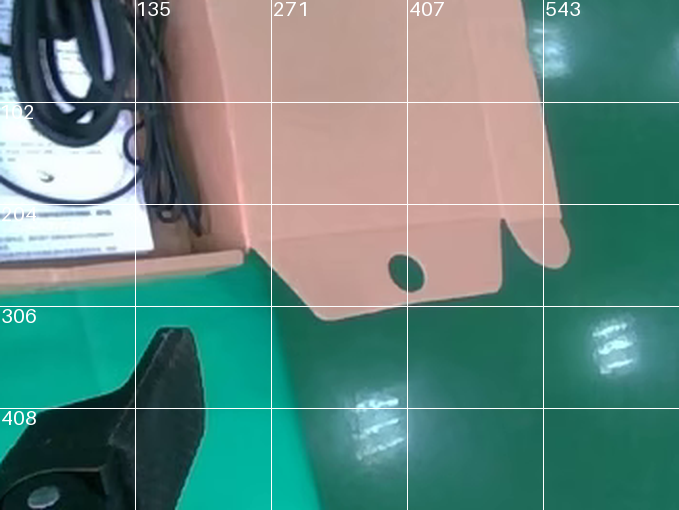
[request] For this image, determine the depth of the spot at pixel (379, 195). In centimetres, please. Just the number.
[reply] 47.3
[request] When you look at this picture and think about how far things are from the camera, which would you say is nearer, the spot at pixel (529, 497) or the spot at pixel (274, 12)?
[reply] spot at pixel (274, 12)
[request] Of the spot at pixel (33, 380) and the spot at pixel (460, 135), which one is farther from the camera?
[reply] spot at pixel (460, 135)
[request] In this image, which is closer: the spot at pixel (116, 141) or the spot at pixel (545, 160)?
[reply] spot at pixel (116, 141)
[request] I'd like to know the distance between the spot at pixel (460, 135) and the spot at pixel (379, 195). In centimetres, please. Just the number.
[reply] 7.7
